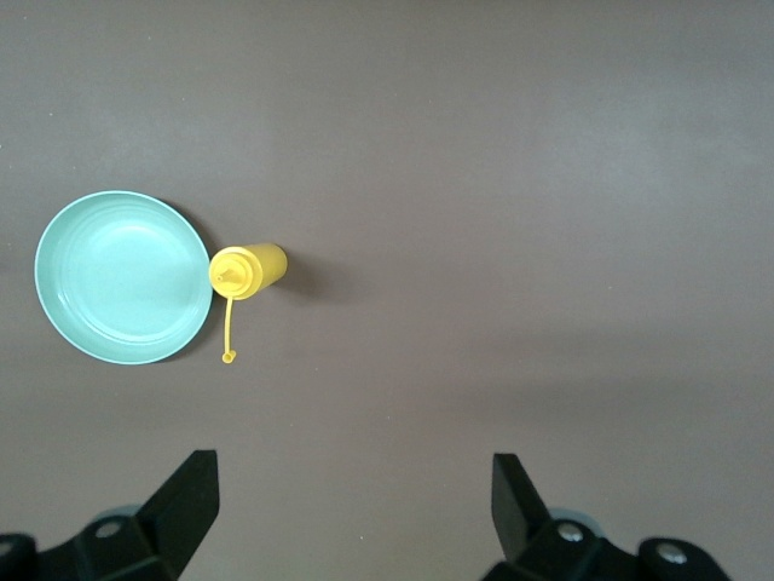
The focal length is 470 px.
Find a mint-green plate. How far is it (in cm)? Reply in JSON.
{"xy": [122, 263], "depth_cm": 54.2}
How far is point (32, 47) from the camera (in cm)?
51.0
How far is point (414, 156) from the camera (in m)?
0.54
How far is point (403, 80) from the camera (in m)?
0.52
